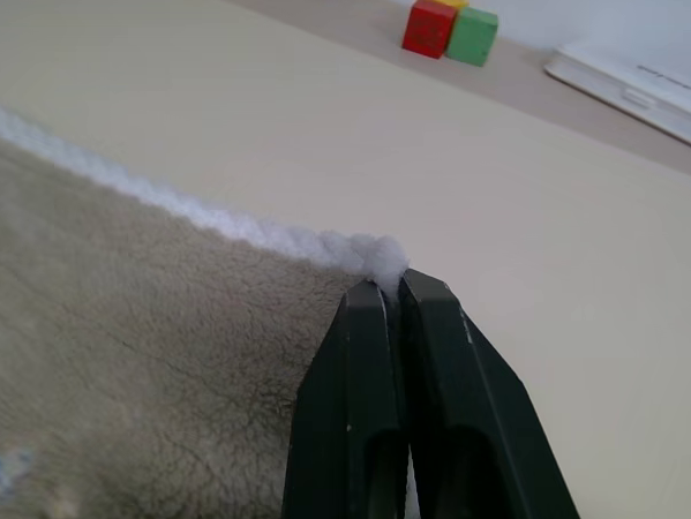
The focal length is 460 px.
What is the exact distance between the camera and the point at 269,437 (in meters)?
0.087

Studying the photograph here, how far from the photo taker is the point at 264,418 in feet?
0.294

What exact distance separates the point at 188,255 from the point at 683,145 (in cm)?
46.6

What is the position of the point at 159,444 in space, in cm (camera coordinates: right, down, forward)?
(-3.5, 3.5, 8.5)

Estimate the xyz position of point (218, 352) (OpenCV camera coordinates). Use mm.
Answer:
(-27, 20, 97)

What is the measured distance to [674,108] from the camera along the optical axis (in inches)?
15.94

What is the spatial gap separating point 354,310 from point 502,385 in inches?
1.03

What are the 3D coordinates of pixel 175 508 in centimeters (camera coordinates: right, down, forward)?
(-2.9, 4.3, 7.7)

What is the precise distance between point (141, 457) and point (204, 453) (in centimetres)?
1.2

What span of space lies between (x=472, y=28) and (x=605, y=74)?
0.448ft

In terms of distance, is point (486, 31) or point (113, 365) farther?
point (486, 31)

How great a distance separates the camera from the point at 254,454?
85 millimetres

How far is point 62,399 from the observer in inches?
3.64

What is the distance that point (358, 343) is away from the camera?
69 millimetres

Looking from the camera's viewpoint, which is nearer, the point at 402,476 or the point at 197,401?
the point at 402,476

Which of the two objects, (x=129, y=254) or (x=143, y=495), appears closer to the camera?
(x=143, y=495)

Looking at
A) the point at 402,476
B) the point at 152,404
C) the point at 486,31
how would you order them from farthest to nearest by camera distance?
the point at 486,31, the point at 152,404, the point at 402,476

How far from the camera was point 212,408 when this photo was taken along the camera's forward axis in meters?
0.090

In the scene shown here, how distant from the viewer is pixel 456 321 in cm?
7.2

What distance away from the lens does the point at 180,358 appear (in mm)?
97

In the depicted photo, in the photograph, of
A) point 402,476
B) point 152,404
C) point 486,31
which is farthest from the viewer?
point 486,31

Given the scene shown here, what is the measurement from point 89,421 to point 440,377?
71 millimetres

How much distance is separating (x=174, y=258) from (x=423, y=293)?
65 millimetres
